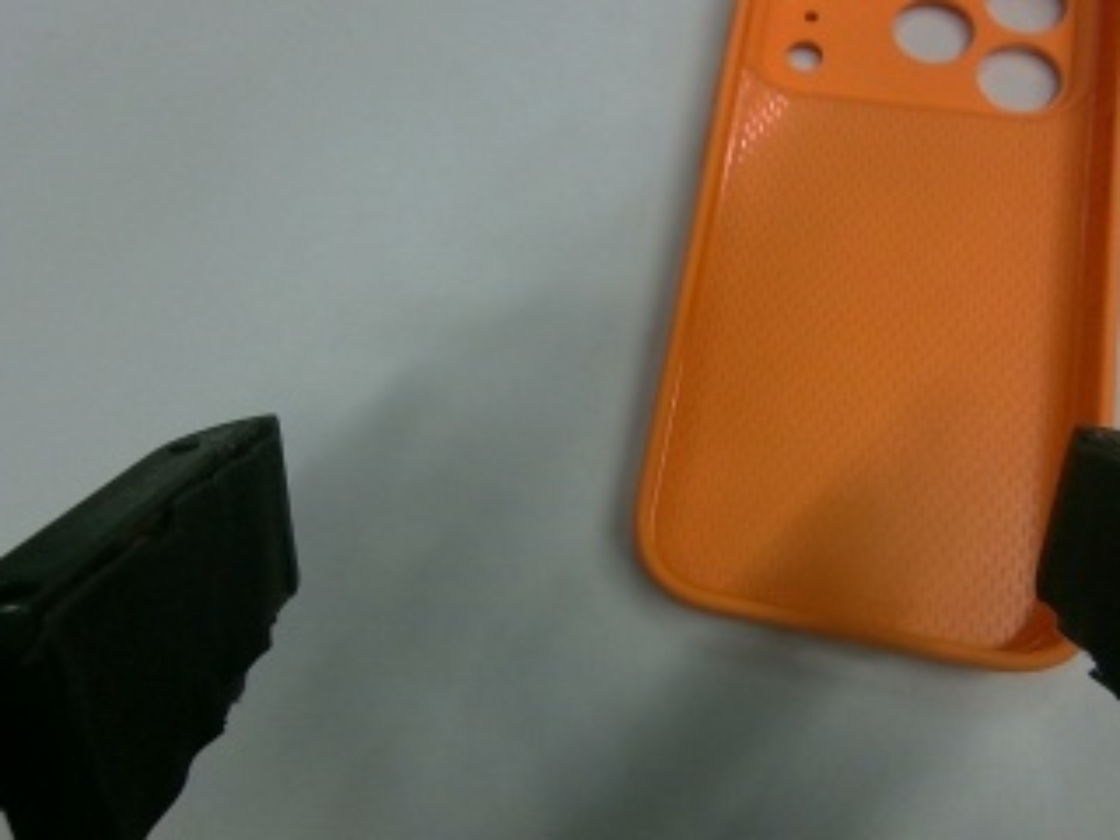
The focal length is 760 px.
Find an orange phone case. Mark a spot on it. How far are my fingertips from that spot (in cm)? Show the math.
Where the fingertips would meet: at (659, 471), depth ≈ 11.4 cm
Orange phone case: at (890, 355), depth ≈ 14.0 cm
Forward = object depth − fingertip depth = 14.0 − 11.4 = 2.6 cm
Right of the fingertips ≈ 4.5 cm
Down from the fingertips ≈ -2.0 cm
Total distance = √(forward² + right² + down²) = √(2.6² + 4.5² + (-2.0)²) = 5.6 cm
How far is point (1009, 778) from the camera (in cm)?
12.0
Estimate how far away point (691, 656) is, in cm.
13.0
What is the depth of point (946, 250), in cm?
14.5
